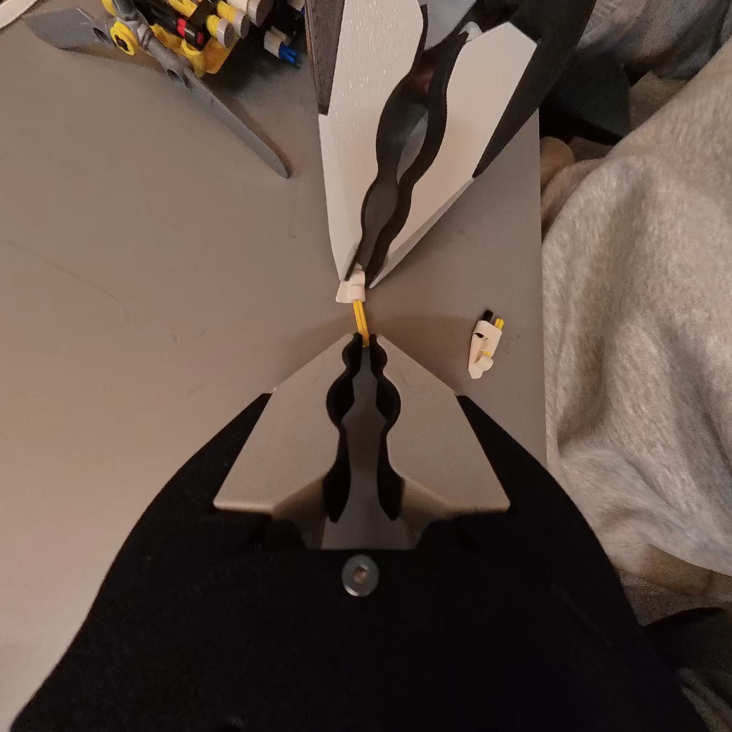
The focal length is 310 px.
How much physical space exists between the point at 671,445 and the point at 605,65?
37.6 centimetres

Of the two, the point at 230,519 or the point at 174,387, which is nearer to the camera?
the point at 230,519

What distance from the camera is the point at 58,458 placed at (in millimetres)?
117

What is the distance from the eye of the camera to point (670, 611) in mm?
255

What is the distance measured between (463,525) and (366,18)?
141 mm

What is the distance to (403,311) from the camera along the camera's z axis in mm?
164

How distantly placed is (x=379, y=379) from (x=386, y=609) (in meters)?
0.066

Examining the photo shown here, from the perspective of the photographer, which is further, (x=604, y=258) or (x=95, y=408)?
(x=604, y=258)

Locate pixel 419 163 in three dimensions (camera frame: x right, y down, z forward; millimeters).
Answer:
(22, -84, 127)

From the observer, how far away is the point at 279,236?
0.152 m

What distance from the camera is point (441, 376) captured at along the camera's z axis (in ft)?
0.541

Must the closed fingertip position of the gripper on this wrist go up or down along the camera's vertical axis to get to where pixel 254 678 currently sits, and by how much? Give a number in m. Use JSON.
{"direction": "down", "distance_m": 0.055}

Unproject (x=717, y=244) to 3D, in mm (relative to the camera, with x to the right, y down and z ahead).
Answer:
(183, -63, 160)

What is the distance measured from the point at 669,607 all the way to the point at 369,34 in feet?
1.395

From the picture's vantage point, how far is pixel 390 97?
0.104m

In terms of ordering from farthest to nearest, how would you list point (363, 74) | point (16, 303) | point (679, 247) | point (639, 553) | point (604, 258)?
point (639, 553) → point (604, 258) → point (679, 247) → point (16, 303) → point (363, 74)

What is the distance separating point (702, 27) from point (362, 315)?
0.331m

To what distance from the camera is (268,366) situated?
0.142m

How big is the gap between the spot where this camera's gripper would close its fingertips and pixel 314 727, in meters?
0.130

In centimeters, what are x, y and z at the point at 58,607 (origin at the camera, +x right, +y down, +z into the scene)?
(-11.2, 8.8, 11.2)

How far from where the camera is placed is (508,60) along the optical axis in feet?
0.341

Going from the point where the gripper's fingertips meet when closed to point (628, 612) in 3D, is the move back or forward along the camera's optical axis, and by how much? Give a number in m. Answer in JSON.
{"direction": "back", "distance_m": 0.103}

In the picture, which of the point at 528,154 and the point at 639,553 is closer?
the point at 528,154

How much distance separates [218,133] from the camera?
0.494 feet

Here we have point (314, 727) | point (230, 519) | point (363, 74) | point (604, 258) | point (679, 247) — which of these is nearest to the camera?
point (314, 727)

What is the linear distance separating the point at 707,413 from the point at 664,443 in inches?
0.92

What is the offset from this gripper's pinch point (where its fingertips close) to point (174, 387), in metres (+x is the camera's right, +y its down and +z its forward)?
(-0.082, 0.024, -0.022)
